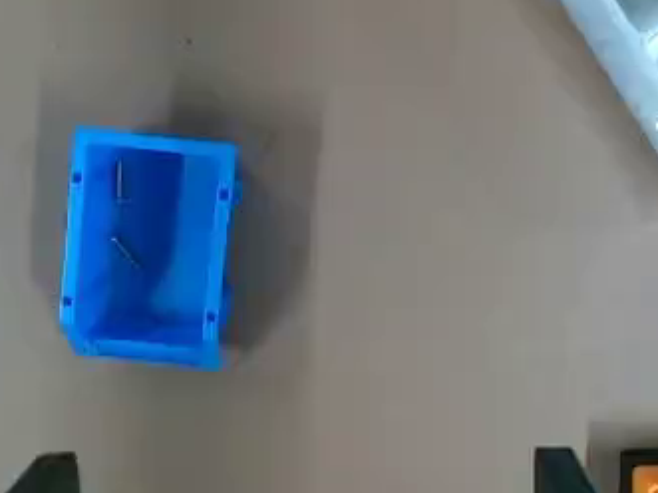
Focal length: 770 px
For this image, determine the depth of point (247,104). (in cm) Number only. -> 60.0
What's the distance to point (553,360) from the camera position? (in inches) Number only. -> 24.9
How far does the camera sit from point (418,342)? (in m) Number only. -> 0.633
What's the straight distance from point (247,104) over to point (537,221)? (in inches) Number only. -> 9.8
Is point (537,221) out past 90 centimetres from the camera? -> No.
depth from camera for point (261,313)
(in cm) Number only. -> 63.1
